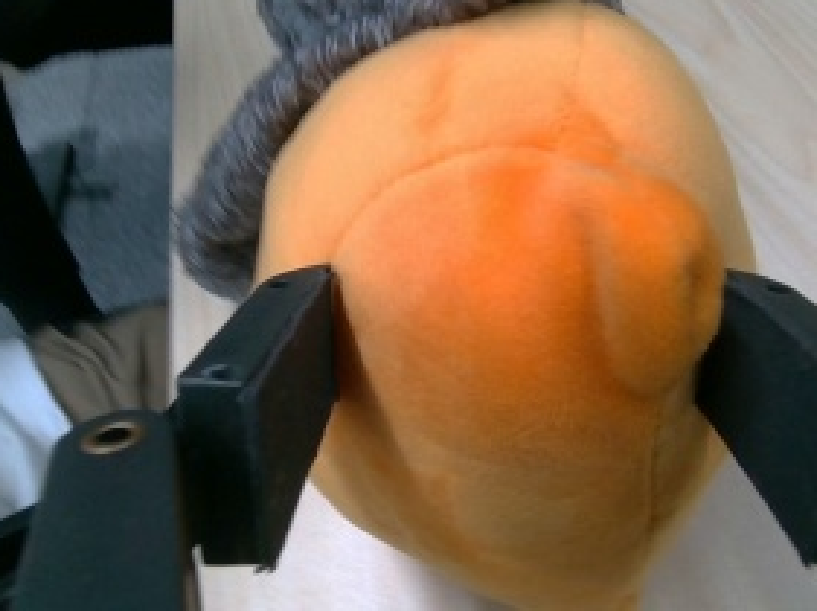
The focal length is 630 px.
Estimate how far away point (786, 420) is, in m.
0.076
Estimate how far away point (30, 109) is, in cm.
143.7
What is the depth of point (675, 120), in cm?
10.5
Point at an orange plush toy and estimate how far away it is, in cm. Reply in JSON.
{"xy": [501, 181], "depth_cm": 8.2}
